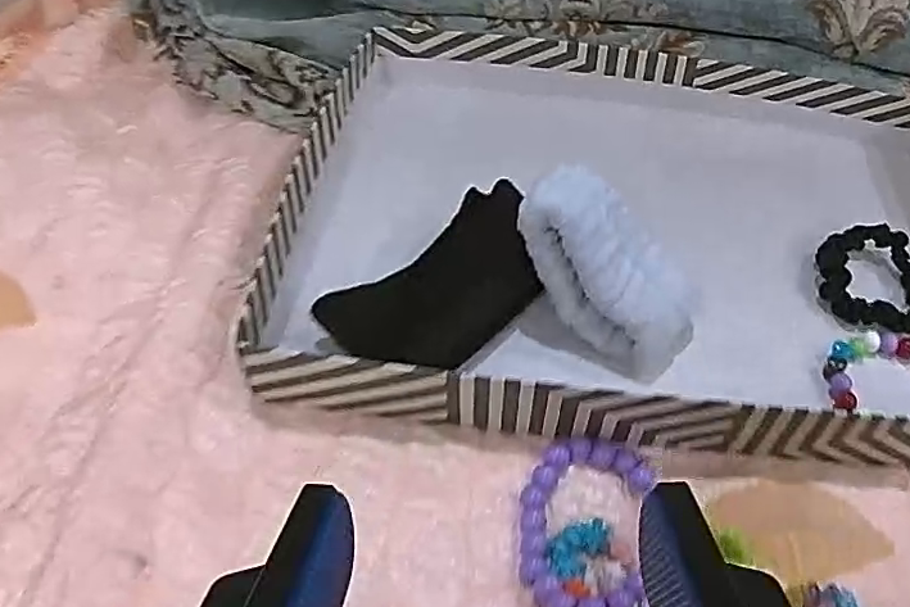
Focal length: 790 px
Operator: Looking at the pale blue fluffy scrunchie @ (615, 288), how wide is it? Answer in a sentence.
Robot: The span of the pale blue fluffy scrunchie @ (615, 288) from edge to edge is 4.7 cm.
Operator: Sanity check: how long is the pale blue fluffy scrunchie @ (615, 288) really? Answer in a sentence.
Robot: In real life, the pale blue fluffy scrunchie @ (615, 288) is about 8.8 cm long.
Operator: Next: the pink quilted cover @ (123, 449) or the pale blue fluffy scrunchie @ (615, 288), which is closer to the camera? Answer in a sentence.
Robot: Looking at the pink quilted cover @ (123, 449) and the pale blue fluffy scrunchie @ (615, 288), the camera sits closer to the pink quilted cover.
